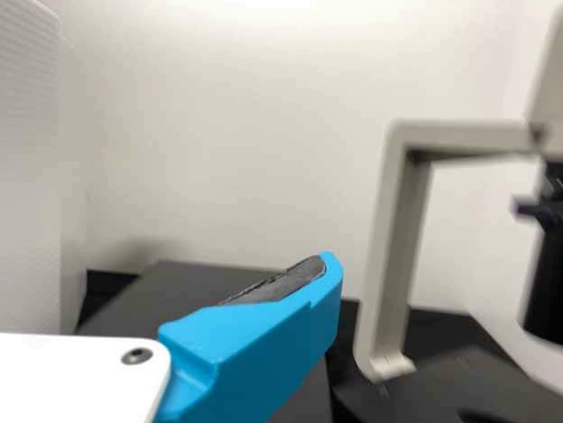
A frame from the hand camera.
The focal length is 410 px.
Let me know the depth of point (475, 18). Roughly 751mm from the viewpoint.
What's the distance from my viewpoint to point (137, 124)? Roughly 840mm.
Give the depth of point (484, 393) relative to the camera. Its depth is about 344mm.
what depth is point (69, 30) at 822mm from the camera.
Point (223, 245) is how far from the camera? Point (223, 245) sits about 863mm away.
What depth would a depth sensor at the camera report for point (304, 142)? Estimated at 815mm.
